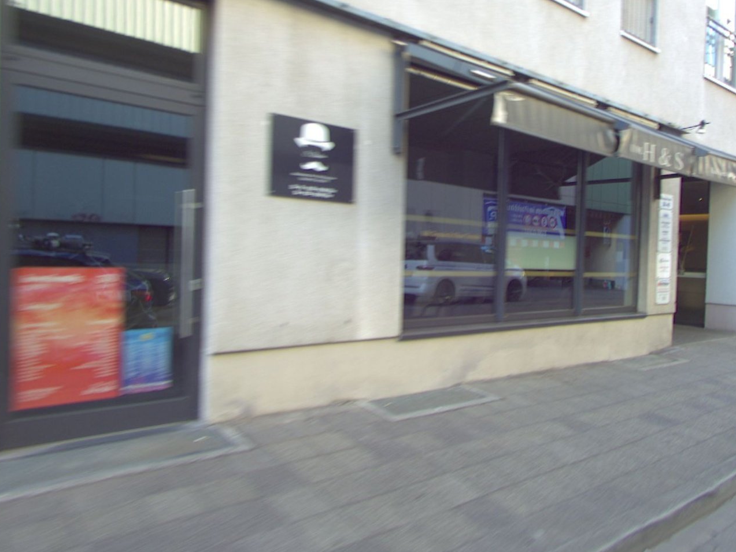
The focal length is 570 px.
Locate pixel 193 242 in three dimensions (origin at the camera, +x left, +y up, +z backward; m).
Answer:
(1.25, 0.23, -4.18)

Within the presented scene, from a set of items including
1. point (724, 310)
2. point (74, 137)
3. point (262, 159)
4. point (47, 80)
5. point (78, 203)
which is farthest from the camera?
point (724, 310)

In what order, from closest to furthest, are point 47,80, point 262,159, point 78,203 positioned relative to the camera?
point 47,80
point 262,159
point 78,203

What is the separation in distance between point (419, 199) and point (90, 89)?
7215mm

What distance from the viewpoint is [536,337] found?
643cm

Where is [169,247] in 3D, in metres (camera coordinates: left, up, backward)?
(1.40, 0.19, -4.12)

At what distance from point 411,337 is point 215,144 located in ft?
7.88

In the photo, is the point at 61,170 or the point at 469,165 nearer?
the point at 469,165

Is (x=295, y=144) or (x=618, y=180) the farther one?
(x=618, y=180)

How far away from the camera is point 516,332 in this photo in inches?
245

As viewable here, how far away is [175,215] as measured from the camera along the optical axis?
410 cm

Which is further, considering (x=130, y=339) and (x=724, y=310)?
(x=724, y=310)

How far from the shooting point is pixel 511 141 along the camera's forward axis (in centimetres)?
632

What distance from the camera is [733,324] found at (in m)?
10.8

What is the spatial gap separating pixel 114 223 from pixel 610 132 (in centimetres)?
409

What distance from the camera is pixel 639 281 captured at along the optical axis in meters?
8.02

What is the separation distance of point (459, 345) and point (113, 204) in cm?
339

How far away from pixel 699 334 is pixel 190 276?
8725 mm

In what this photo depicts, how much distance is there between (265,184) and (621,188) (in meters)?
6.57

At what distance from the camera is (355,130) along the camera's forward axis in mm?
4752

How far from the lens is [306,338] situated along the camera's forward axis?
4623 mm

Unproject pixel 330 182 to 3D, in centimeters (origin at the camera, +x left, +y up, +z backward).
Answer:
(30, 73, -468)

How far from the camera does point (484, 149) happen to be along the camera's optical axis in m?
10.7
